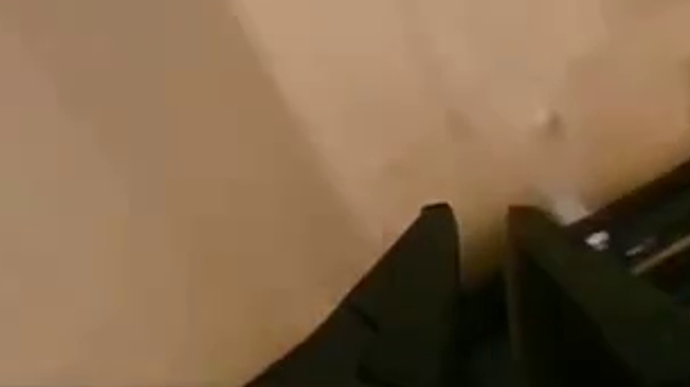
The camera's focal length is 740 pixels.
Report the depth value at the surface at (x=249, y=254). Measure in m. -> 0.215 meters
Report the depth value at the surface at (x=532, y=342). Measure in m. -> 0.093 meters
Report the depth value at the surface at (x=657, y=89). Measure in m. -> 0.224 meters
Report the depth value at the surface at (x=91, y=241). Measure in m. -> 0.198 meters
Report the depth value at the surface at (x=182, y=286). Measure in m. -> 0.214 meters
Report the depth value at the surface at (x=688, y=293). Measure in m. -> 0.228 meters
